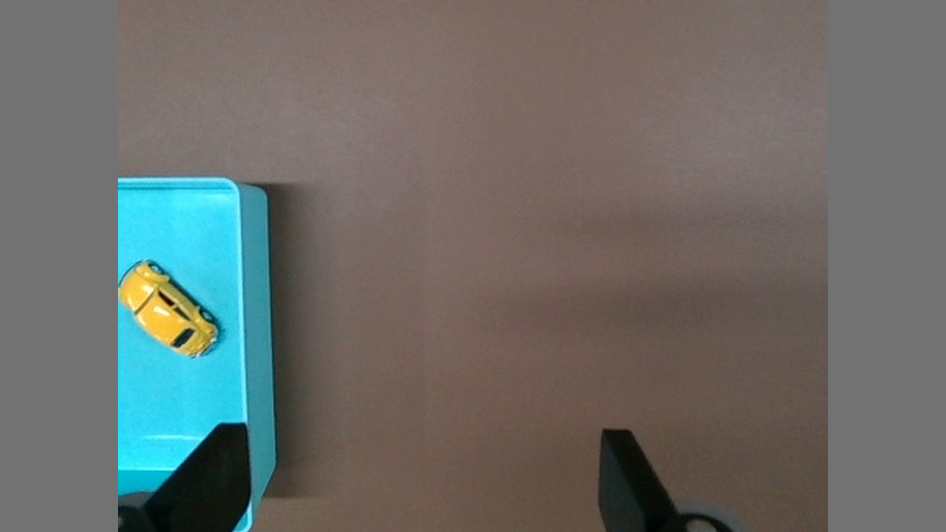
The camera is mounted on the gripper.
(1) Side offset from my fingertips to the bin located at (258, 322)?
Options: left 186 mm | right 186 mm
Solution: left 186 mm
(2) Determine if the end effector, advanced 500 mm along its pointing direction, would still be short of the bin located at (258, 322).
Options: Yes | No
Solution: No
